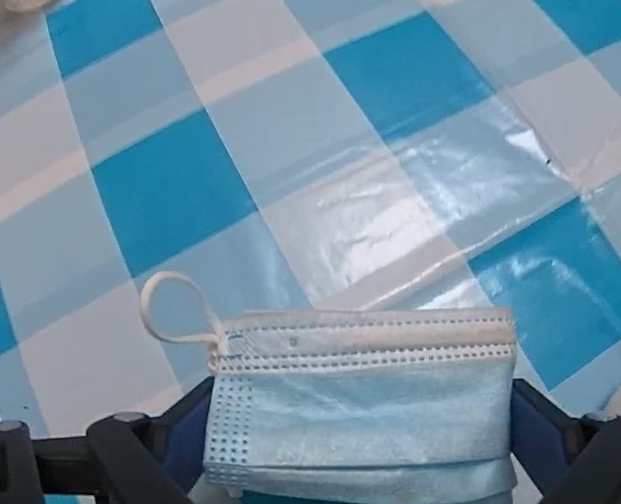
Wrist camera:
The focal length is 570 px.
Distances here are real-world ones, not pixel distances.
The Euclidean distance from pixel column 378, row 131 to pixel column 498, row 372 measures 12 cm.
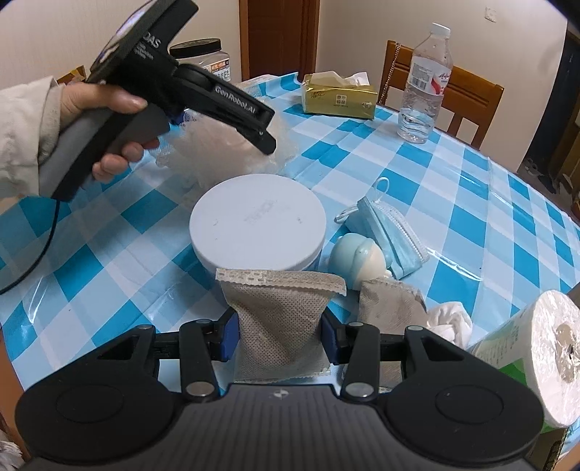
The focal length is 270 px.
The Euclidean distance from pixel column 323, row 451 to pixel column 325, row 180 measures 31 cm.
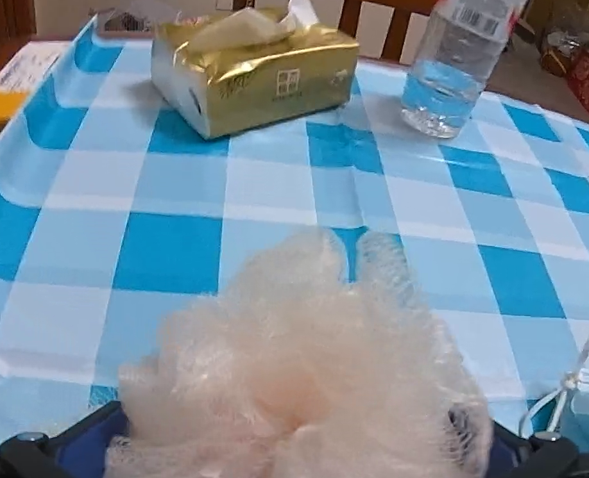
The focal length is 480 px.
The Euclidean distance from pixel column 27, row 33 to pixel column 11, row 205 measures 184 cm.
